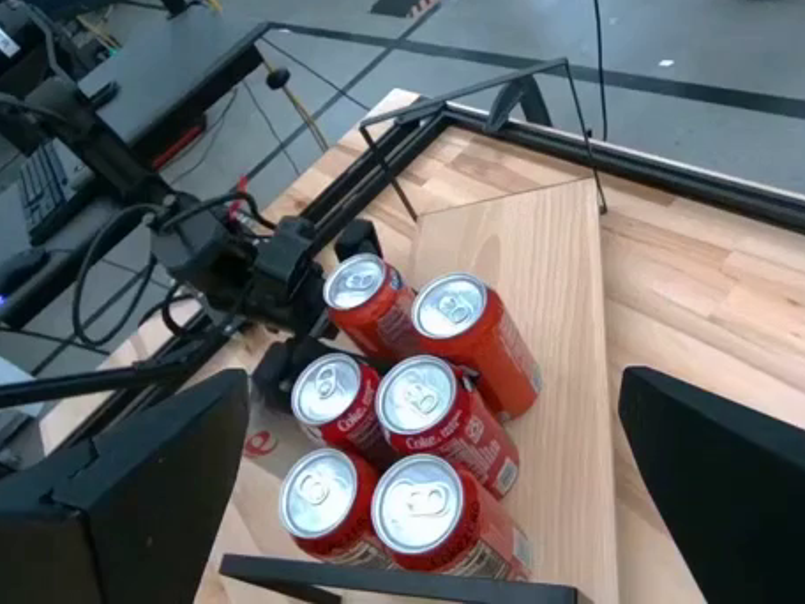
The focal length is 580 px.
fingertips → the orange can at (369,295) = 30 centimetres
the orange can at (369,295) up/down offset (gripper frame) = down 9 centimetres
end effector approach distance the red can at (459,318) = 25 centimetres
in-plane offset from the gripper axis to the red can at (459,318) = right 4 centimetres and down 10 centimetres
